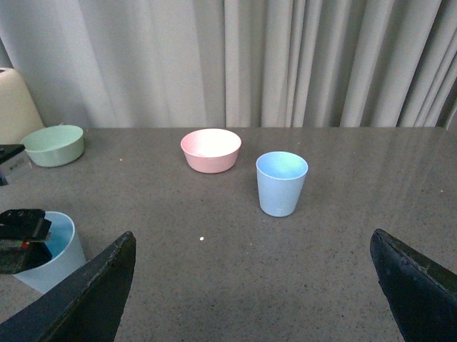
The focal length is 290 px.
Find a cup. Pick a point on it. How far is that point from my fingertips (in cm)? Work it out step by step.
Where the fingertips would meet: at (251, 238), depth: about 10.0 cm
Cup: at (281, 170), depth: about 47.2 cm
Ahead = object depth - fingertip depth = 47.2 - 10.0 = 37.2 cm
Right of the fingertips: about 8.0 cm
Down from the fingertips: about -2.9 cm
Distance = sqrt(ahead^2 + right^2 + down^2) = sqrt(37.2^2 + 8.0^2 + (-2.9)^2) = 38.2 cm
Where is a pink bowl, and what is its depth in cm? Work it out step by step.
Pixel: (210, 149)
Edges: (183, 150), (238, 150)
Size in pixels = 238 - 183 = 55 px
Actual size: about 11.5 cm
Distance from the camera = focal length * actual size / size in pixels = 290 * 11.5 / 55 = 60.6 cm
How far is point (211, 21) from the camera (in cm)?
61.2
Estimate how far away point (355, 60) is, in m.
0.65
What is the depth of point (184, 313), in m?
0.32
